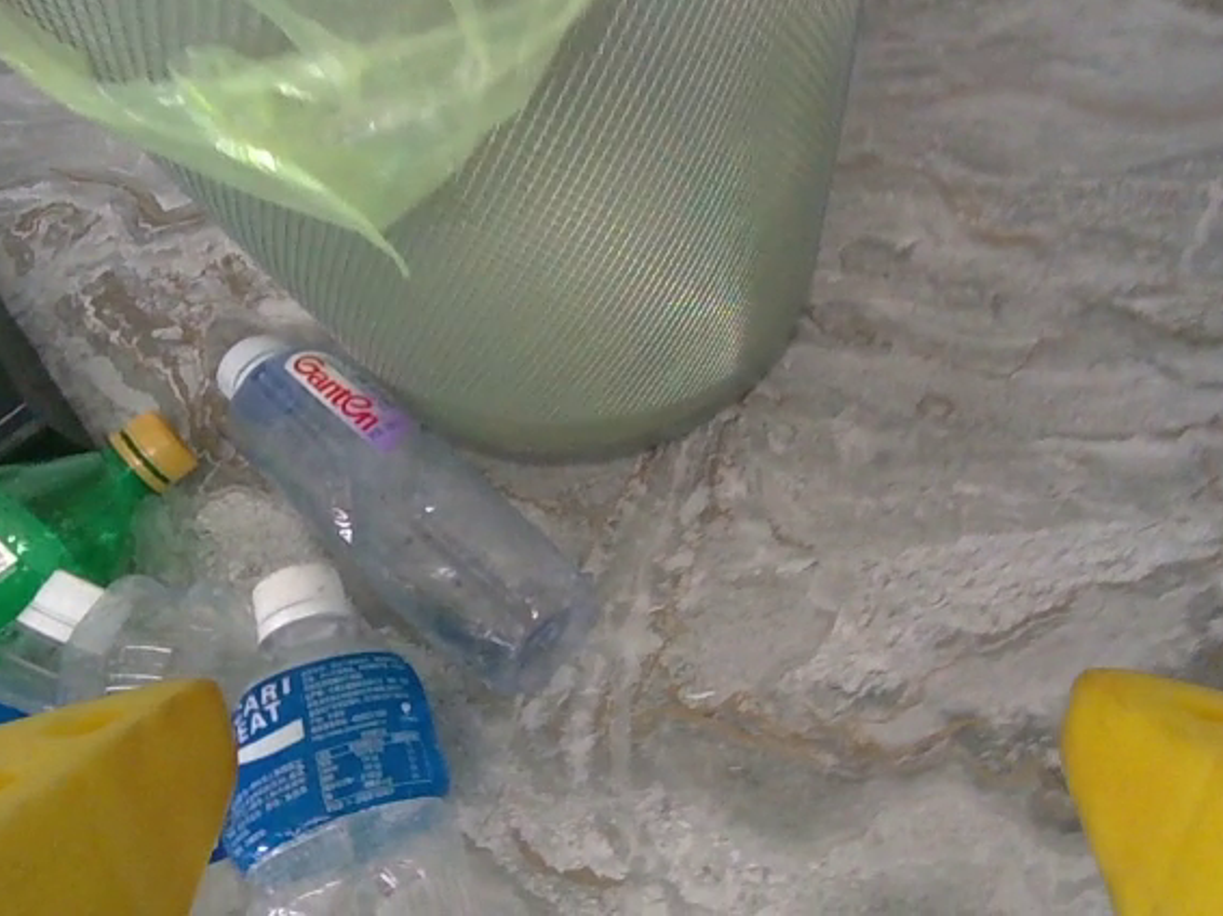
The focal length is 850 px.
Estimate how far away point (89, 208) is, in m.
0.455
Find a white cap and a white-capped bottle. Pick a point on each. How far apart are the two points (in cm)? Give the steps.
White cap: pixel (294, 593), depth ≈ 28.3 cm
White-capped bottle: pixel (405, 515), depth ≈ 28.9 cm
Gap across the image ≈ 4.4 cm
Depth gap = 28.9 - 28.3 = 0.6 cm
Distance = √(gap across the image² + depth gap²) = √(4.4² + 0.6²) = 4.4 cm
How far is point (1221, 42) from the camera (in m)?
0.406
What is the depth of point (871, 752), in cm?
27.8
